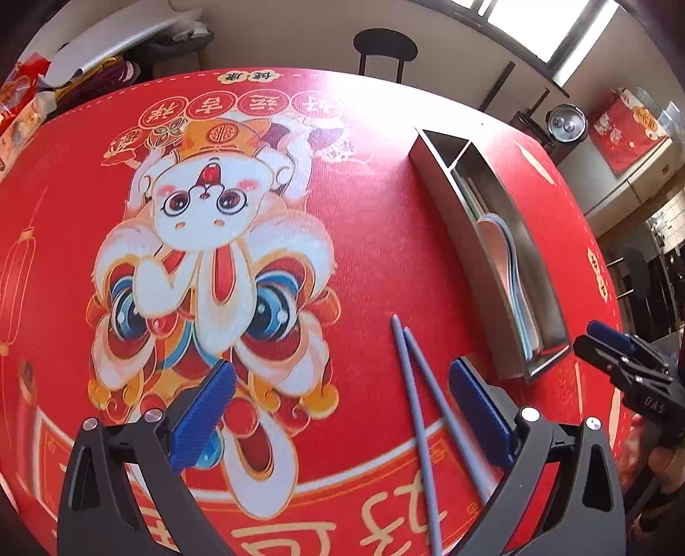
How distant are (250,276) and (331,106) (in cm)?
26.4

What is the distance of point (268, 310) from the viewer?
18.0cm

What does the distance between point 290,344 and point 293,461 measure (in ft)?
0.267

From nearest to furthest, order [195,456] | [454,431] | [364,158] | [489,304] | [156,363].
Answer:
[195,456] < [156,363] < [454,431] < [489,304] < [364,158]

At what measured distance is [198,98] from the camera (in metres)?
0.259

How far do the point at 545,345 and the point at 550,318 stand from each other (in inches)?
1.23

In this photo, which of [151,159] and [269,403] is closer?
[269,403]

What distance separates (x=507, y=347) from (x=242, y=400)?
20.6 cm

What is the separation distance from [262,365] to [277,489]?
89 mm

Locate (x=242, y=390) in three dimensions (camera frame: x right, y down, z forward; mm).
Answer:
(-64, 69, 155)

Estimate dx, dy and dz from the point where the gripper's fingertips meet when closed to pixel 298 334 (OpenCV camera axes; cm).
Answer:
(-2.9, -0.1, 4.8)

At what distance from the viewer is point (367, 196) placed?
0.788 ft

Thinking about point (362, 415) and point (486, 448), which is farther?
point (362, 415)

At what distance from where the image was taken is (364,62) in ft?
2.086

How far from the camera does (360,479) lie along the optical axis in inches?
5.77

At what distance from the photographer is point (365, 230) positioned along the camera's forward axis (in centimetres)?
22.4

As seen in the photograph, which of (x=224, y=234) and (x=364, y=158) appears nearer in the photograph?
(x=224, y=234)

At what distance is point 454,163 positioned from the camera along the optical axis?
0.989 feet

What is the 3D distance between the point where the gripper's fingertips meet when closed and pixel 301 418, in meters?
0.064

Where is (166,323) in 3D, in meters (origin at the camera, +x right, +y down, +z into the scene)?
(-0.124, 0.028, 0.158)

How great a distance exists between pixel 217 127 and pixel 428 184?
25.0 cm

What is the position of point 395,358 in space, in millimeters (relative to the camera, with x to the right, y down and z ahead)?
(41, 54, 187)

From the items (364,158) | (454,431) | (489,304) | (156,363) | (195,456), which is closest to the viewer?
(195,456)

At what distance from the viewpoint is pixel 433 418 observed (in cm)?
17.4

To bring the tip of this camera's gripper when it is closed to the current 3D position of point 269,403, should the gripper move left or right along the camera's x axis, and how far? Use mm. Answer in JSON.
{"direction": "left", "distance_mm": 46}

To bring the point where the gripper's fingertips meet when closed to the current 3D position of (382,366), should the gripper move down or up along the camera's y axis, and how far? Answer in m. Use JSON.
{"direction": "down", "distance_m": 0.024}

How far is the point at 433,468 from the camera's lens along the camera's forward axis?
0.518 feet
